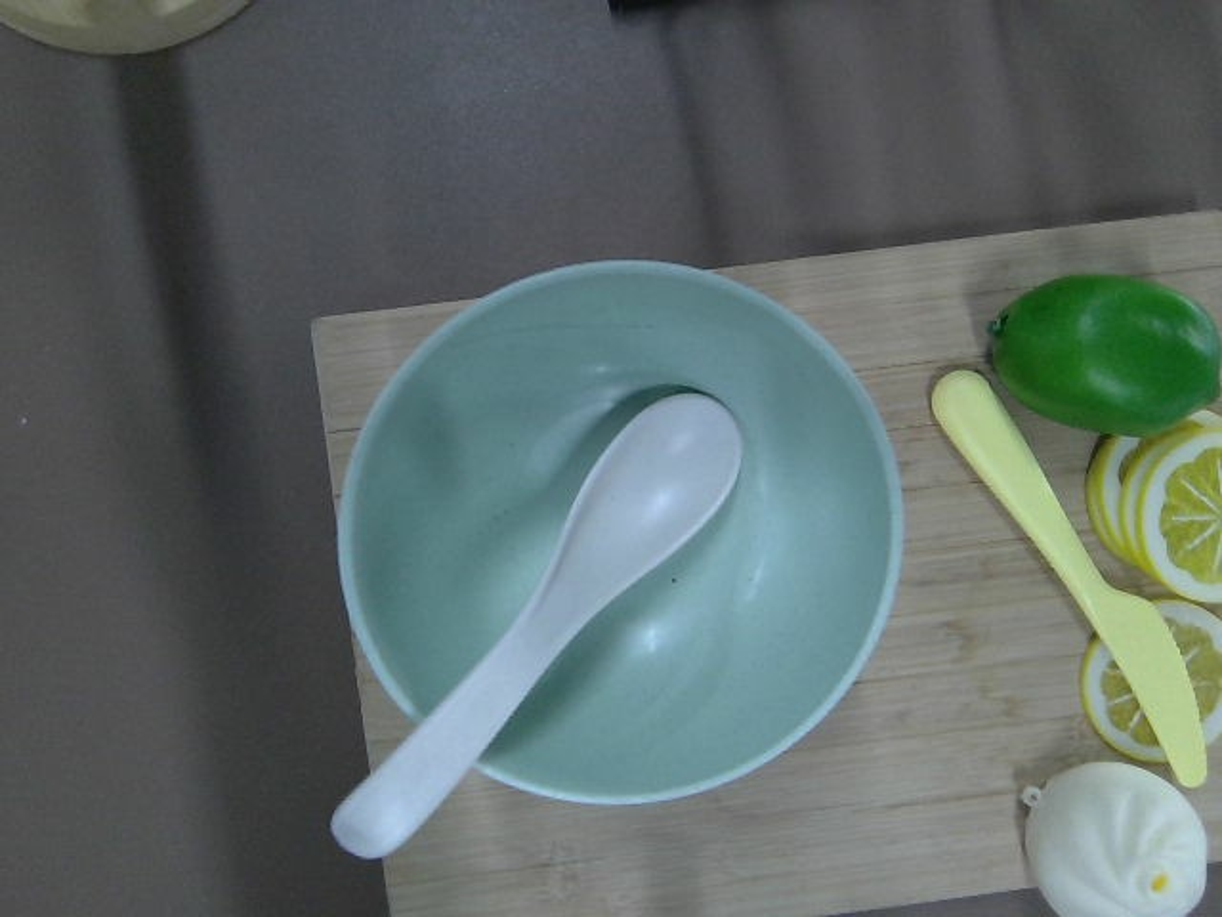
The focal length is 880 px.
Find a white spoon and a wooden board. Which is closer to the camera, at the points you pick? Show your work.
White spoon: pixel (663, 476), depth ≈ 24.9 cm
Wooden board: pixel (892, 807), depth ≈ 32.3 cm
Depths: 24.9 < 32.3
Answer: white spoon
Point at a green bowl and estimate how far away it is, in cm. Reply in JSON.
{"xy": [715, 663], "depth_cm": 25.6}
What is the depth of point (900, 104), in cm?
32.6
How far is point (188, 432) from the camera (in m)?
0.326
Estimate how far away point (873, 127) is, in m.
0.326
